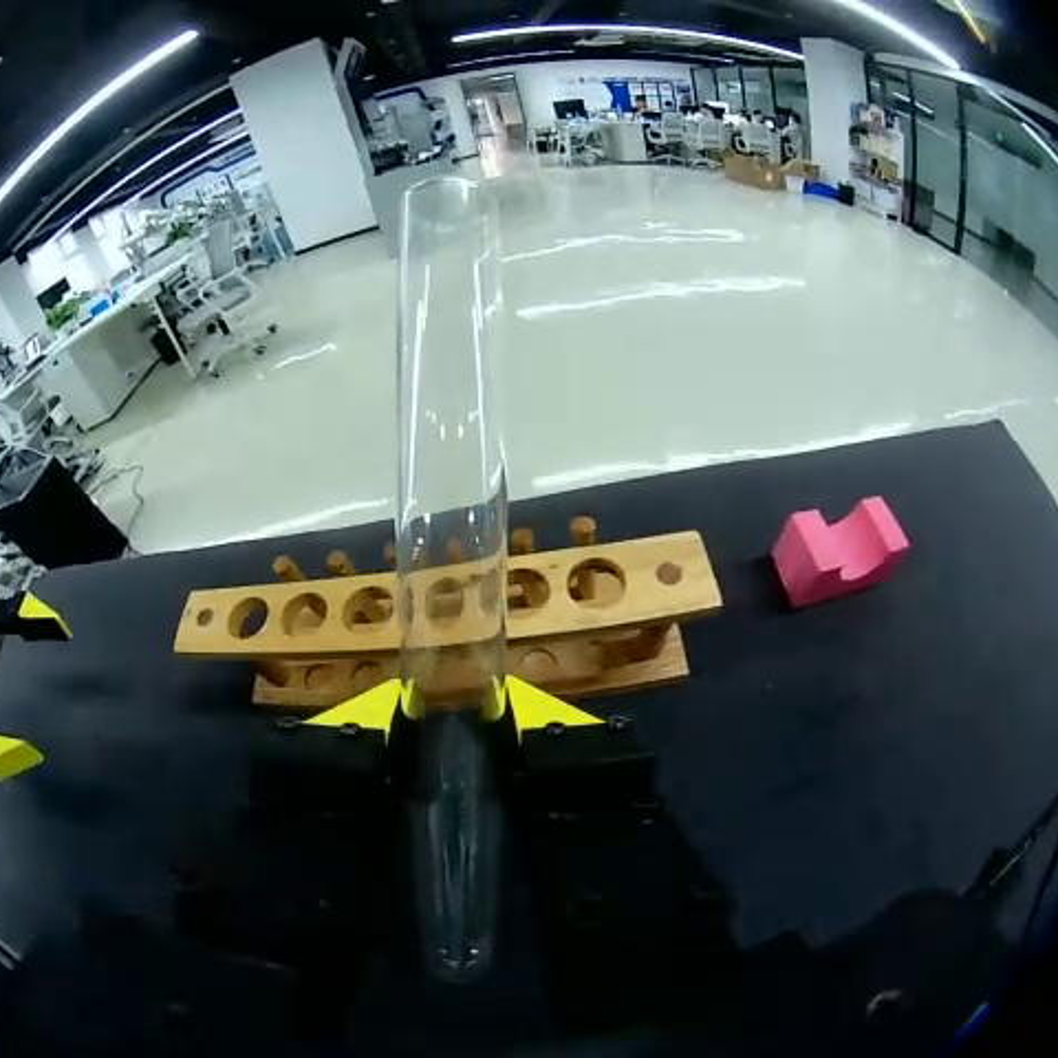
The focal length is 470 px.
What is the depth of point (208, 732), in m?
0.24
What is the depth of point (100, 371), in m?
2.63
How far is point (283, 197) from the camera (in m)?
3.67
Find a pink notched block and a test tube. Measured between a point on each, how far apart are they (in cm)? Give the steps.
Pink notched block: at (827, 560), depth ≈ 19.1 cm
Test tube: at (439, 607), depth ≈ 9.2 cm
Difference in the image plane ≈ 19.5 cm
Depth difference = 19.1 − 9.2 = 9.9 cm
Distance = √(difference in the image plane² + depth difference²) = √(19.5² + 9.9²) = 21.9 cm
